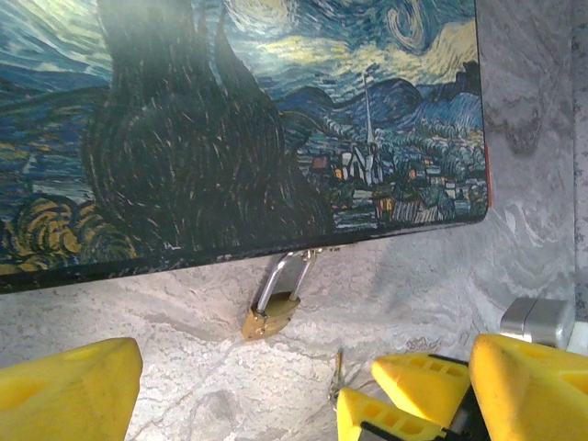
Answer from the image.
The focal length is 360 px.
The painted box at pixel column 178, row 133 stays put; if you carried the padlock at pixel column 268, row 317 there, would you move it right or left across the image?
Left

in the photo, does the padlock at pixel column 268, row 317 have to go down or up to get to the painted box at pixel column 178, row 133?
Up

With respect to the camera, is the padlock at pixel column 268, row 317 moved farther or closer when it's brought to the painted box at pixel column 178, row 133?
Closer

